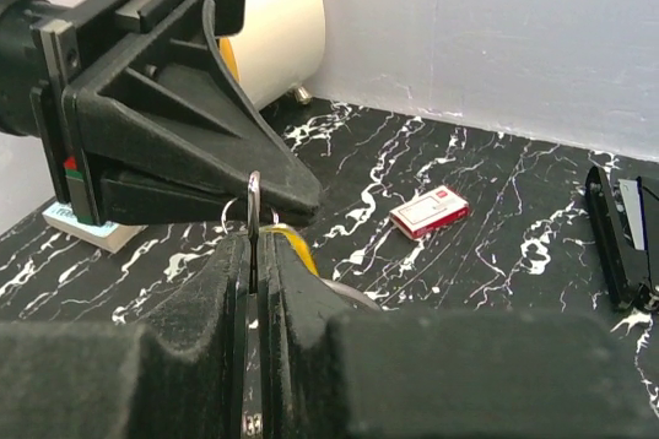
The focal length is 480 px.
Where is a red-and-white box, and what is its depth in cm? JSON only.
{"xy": [433, 210], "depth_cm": 48.5}
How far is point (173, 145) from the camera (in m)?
0.150
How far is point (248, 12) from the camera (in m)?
0.543
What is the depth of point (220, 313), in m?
0.084
